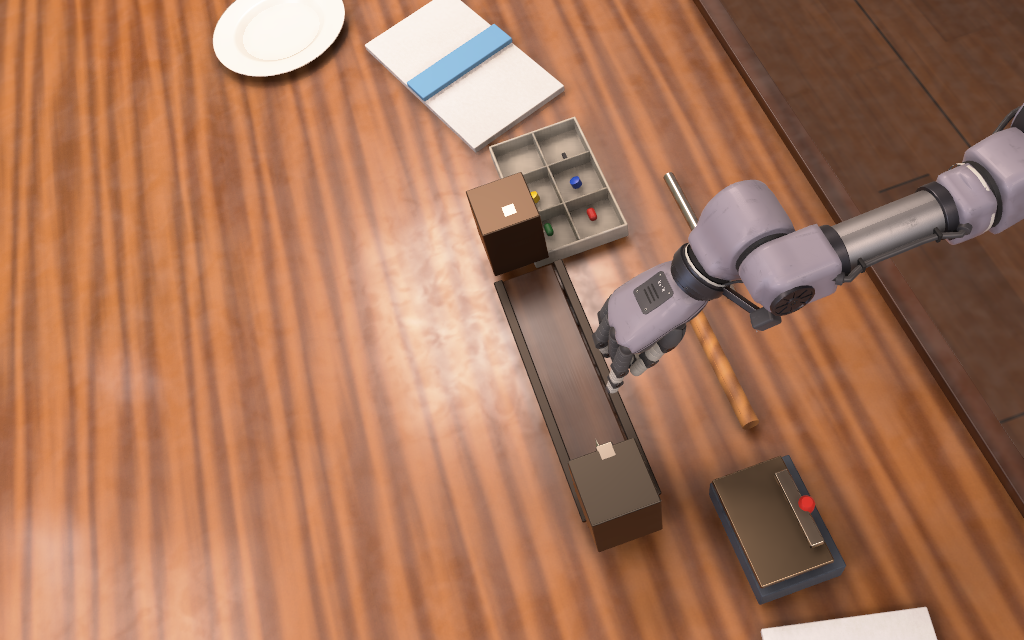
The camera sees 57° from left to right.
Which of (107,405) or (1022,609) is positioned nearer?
(1022,609)

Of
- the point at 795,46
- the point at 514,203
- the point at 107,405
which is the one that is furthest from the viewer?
the point at 795,46

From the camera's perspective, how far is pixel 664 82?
4.802 ft

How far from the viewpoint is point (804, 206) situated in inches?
51.62

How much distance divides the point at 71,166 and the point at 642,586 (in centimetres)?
116.1

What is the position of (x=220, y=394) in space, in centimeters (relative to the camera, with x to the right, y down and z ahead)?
(-40.6, 10.4, 130.5)

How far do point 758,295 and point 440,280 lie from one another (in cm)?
56.5

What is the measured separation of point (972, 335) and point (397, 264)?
138.4 cm

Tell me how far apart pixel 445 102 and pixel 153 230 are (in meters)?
0.503

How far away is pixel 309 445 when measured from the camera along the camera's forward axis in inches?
48.98

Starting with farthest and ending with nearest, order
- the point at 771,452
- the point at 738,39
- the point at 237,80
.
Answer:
the point at 237,80, the point at 738,39, the point at 771,452

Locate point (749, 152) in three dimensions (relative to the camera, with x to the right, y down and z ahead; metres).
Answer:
(0.348, -0.245, 1.372)

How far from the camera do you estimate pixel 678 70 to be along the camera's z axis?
1.471m

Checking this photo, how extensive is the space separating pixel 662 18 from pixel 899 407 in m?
0.749

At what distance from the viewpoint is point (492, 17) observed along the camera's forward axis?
1594 mm

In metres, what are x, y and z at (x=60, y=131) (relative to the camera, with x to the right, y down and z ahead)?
(-0.780, -0.326, 1.618)

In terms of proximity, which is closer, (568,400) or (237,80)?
(568,400)

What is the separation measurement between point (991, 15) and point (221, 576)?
2.414 metres

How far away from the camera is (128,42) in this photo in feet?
5.600

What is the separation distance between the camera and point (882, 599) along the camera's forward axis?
3.415 ft

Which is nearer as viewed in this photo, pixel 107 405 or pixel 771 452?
pixel 771 452

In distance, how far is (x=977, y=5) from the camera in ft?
8.332

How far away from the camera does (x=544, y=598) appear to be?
109.8cm
